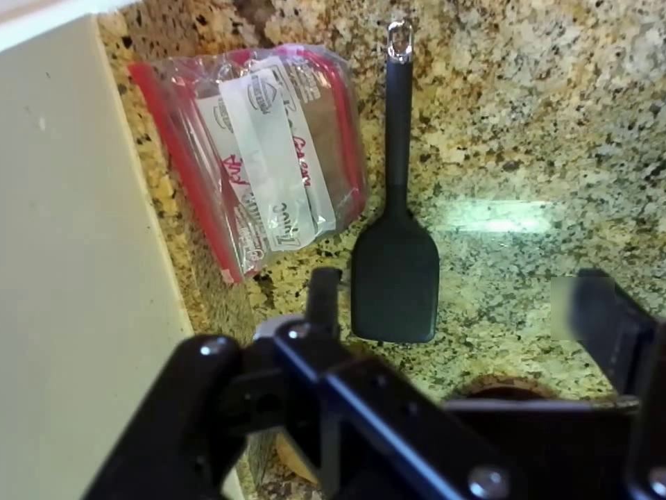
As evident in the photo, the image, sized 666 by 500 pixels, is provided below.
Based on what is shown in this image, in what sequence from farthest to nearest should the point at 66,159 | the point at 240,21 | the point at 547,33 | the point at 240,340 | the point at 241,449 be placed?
the point at 240,340 → the point at 240,21 → the point at 547,33 → the point at 66,159 → the point at 241,449

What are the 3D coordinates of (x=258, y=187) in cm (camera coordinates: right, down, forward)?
(-6.1, -5.1, 42.5)

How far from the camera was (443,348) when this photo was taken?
2.011 feet

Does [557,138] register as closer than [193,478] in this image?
No

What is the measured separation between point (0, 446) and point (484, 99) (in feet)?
1.36

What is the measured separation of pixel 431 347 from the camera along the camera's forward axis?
2.023 ft

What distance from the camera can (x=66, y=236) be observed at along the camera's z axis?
33.2 cm

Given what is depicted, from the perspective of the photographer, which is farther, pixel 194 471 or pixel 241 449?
pixel 241 449

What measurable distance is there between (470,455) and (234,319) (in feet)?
1.68

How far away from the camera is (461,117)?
442 millimetres

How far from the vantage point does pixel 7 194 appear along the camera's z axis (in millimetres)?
286

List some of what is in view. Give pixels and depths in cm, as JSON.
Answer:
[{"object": "black spatula", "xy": [397, 285], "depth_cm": 54.6}, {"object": "red-edged plastic bag", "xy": [278, 167], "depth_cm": 41.8}]

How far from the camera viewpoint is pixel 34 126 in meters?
0.30

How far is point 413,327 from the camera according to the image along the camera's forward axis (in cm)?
56.8

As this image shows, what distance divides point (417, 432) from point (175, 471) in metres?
0.04

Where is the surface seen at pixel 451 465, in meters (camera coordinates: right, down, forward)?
(0.017, 0.030, 0.071)

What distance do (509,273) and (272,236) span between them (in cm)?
25.6

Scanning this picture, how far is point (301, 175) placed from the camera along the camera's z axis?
427 mm
